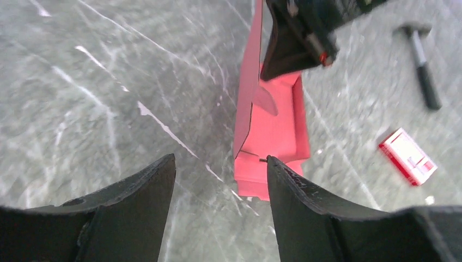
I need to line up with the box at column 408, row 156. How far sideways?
right: 24.1 cm
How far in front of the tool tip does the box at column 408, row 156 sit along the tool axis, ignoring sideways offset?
9.1 cm
